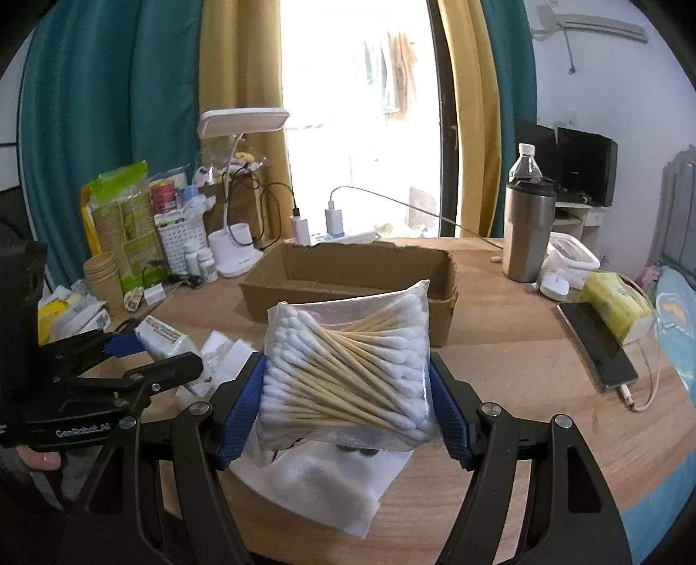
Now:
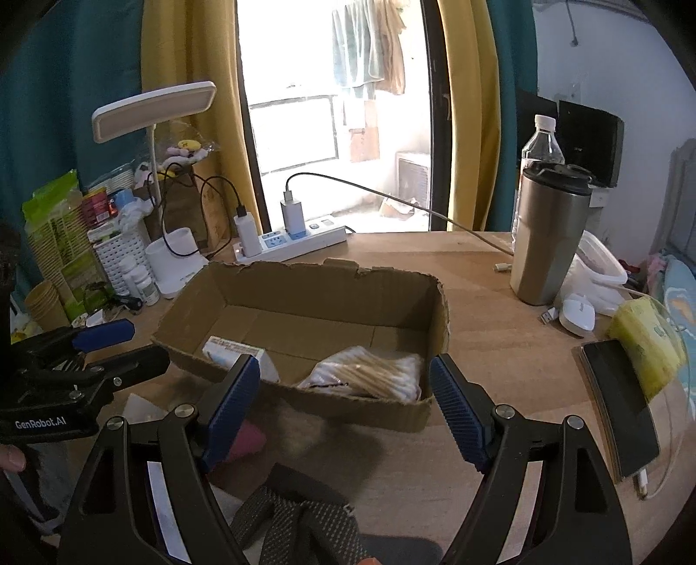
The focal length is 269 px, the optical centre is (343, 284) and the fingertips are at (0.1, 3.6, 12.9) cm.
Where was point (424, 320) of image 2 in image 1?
[440, 282]
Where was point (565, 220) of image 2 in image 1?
[538, 215]
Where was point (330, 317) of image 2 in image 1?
[372, 285]
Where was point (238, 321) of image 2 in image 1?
[301, 288]
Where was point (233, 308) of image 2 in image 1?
[293, 282]
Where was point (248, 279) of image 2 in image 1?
[312, 256]
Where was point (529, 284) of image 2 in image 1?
[515, 265]
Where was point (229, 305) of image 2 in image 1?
[290, 280]
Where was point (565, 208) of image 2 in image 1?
[537, 207]
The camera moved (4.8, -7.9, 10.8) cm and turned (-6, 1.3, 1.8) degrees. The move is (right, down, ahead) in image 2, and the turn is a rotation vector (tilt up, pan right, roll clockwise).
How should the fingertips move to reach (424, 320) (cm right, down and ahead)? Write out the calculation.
Match in image 1: (440, 282)
Lens distortion: small
Corrected for the turn = (440, 282) rotated by (6, -1.3, -1.8) degrees = (433, 251)
Parallax in y = 251 - 320 = -69 px
Pixels from centre = 251 - 284 = -33 px
Depth = (focal length * move down - pixels from centre * move ahead) / parallax = (269 * (-7.9) - (-33) * 10.8) / (-69) = (-2125.1 - (-356.4)) / (-69) = -1768.7 / (-69) = 25.6 cm
Right of the camera: about 8.0 cm
Down from the camera: about 3.6 cm
From the fingertips = (right, down, depth) - fingertips = (8.0, 3.6, 25.6) - (0.1, 3.6, 12.9) = (7.9, 0.0, 12.7) cm
Is that point where the fingertips would close? no
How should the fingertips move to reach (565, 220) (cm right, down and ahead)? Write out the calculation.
Match in image 1: (538, 215)
Lens distortion: too large to triangulate
Depth: about 19.9 cm
Right of the camera: about 22.7 cm
Down from the camera: about -6.5 cm
From the fingertips = (right, down, depth) - fingertips = (22.7, -6.5, 19.9) - (0.1, 3.6, 12.9) = (22.6, -10.1, 7.0) cm
Is that point where the fingertips would close? no
